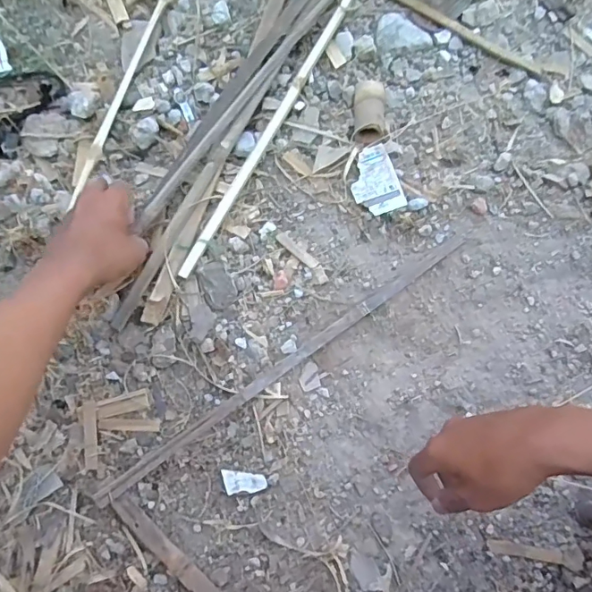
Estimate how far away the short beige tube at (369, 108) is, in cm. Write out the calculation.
Endpoints: (368, 79), (368, 144)
Actual size ≈ 8.3 cm
Size in pixels = 144 - 79 = 65 px
Focal length ≈ 500 px
Distance from the camera = focal length × actual size / size in pixels = 500 × 8.3 / 65 = 63.8 cm
